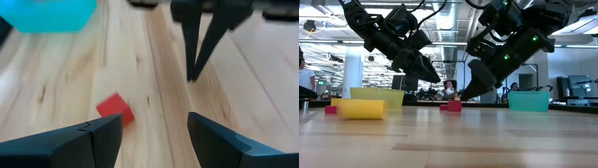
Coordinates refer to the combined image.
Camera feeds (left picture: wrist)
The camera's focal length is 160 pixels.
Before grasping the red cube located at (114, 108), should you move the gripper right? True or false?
false
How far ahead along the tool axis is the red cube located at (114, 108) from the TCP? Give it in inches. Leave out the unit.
2.6
